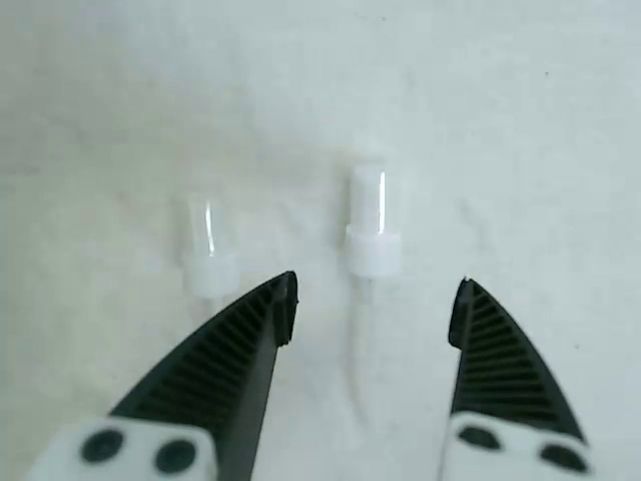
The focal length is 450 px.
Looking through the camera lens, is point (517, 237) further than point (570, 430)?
Yes

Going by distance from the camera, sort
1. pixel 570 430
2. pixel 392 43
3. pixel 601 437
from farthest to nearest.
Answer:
pixel 601 437 → pixel 392 43 → pixel 570 430

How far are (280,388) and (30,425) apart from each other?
139 millimetres

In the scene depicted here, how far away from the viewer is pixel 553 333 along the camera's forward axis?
0.670ft

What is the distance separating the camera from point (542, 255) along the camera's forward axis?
0.19m

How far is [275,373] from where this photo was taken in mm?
220

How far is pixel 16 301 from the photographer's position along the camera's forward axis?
21.1cm

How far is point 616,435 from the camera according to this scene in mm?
223

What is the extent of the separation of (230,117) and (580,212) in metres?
0.14

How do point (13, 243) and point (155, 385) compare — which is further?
point (13, 243)

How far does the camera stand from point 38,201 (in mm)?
192

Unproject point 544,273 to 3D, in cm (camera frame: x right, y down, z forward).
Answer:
(9.1, 1.4, 19.4)

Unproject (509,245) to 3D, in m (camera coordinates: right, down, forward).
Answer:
(0.074, 0.002, 0.189)

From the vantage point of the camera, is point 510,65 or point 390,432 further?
point 390,432

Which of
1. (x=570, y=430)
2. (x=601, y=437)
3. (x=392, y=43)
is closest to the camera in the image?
(x=570, y=430)

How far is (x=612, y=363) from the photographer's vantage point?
209 millimetres

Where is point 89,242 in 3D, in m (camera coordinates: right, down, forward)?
(-0.106, 0.000, 0.197)

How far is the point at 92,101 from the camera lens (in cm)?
17.4

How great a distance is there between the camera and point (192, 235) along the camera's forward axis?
19.3 centimetres

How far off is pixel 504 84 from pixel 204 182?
0.396ft

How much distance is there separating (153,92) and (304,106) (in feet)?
0.19

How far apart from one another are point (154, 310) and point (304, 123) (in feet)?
0.36
